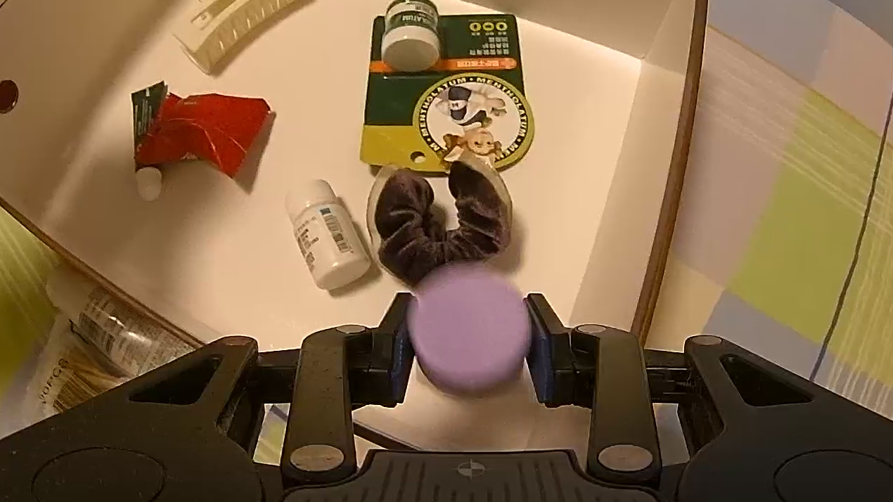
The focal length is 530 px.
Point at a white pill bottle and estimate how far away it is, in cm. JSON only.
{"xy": [326, 234], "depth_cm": 23.9}
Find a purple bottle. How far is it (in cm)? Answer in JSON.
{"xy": [470, 339], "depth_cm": 10.8}
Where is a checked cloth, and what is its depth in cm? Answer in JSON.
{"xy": [803, 215], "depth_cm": 27.0}
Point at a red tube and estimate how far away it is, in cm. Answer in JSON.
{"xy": [198, 134], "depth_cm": 26.0}
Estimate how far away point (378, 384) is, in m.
0.090
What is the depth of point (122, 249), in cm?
24.5
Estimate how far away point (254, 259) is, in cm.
25.2
